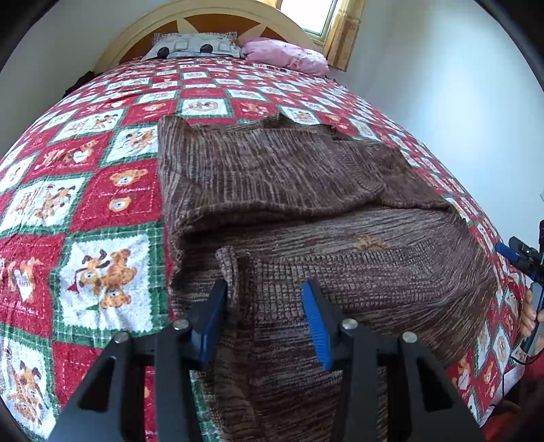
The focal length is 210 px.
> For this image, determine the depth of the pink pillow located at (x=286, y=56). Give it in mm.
Depth: 939 mm.
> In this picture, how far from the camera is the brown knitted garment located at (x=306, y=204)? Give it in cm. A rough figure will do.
Around 18 cm.
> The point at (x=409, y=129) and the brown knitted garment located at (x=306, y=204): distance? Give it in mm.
Around 1960 mm, point to point.
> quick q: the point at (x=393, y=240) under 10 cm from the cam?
No
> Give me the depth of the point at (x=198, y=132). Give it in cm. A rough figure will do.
That's 22 cm.
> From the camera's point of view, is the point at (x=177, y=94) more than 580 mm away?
No
